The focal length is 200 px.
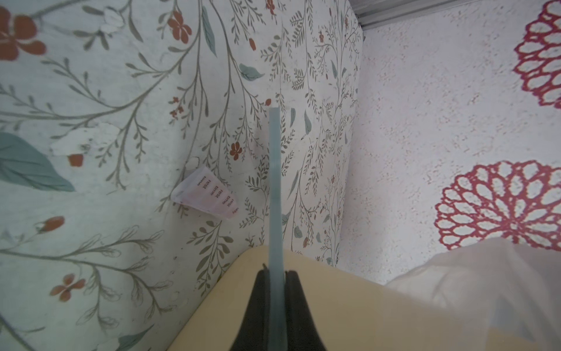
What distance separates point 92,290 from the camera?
109 mm

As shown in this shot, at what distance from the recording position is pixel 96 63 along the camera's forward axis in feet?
0.327

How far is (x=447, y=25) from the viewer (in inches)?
15.24

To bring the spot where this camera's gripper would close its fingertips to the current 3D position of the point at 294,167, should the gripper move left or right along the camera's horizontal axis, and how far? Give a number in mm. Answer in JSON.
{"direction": "right", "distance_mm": 22}

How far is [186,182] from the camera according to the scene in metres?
0.139

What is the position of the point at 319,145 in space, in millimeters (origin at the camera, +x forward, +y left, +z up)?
(318, -67, 39)

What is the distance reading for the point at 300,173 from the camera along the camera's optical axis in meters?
0.279

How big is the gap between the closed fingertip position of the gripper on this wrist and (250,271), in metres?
0.091

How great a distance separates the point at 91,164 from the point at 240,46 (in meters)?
0.135

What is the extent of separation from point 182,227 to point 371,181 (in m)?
0.432

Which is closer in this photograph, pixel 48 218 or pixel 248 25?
pixel 48 218

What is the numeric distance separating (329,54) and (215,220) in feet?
0.935

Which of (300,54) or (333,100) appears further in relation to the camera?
(333,100)

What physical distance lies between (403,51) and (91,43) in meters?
0.528

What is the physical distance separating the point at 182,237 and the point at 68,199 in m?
0.068

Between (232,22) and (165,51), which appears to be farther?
(232,22)

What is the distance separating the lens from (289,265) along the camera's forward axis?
177 millimetres

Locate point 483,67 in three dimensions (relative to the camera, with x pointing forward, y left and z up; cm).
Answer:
(35.7, -37.2, 17.7)

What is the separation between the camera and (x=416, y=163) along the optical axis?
1.360ft

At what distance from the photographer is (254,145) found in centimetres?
19.8

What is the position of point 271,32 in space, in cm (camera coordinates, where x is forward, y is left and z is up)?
(20.0, 0.8, 13.2)

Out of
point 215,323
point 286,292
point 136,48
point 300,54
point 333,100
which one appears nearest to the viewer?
point 286,292

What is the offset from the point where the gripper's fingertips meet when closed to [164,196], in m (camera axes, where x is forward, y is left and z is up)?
(0.041, 0.077, 0.034)

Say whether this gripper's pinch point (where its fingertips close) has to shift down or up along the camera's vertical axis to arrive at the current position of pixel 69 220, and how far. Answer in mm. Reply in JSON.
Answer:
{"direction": "up", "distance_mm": 27}

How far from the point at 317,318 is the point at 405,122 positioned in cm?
43.0

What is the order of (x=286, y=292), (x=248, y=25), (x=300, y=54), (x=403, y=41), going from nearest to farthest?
(x=286, y=292) < (x=248, y=25) < (x=300, y=54) < (x=403, y=41)

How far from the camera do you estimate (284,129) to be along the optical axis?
0.236 meters
